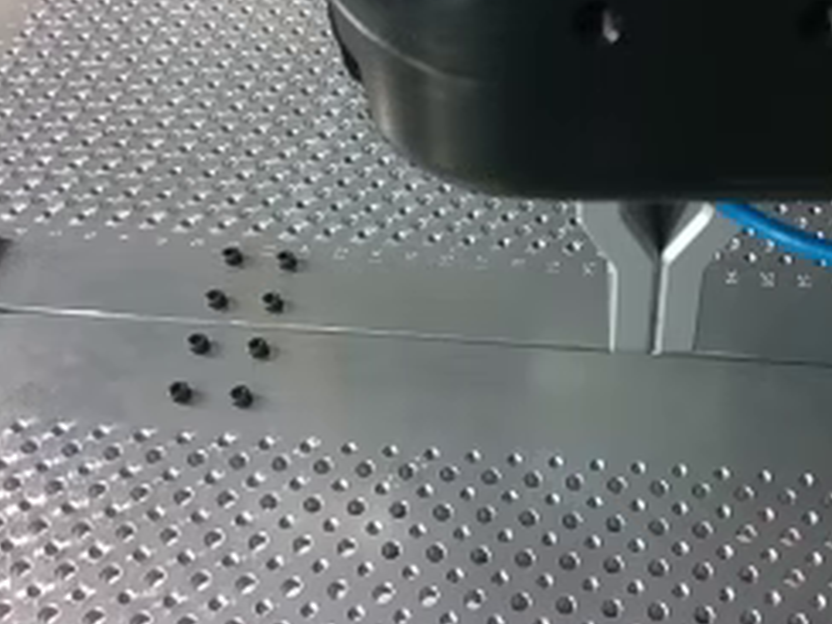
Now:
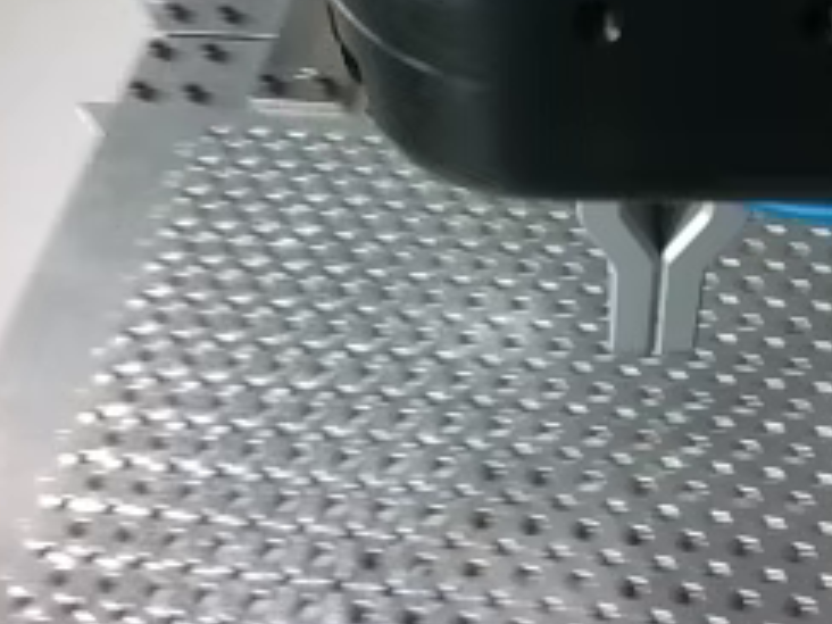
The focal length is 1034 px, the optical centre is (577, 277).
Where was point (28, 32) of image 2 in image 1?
out of view
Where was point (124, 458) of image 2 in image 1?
out of view
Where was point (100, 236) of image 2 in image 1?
out of view
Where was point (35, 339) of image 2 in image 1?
out of view
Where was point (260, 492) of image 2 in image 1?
out of view
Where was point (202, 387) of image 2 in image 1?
out of view
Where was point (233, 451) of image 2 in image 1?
out of view
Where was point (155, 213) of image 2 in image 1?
out of view
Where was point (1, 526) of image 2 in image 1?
out of view
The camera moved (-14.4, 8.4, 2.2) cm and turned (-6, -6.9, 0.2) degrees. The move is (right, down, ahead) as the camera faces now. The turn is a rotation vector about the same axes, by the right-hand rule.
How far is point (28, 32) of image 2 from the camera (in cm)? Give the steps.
In image 1: out of view, so can't triangulate
Estimated depth ≈ 61.8 cm
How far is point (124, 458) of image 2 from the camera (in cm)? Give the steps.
In image 1: out of view, so can't triangulate
Estimated depth ≈ 43.0 cm
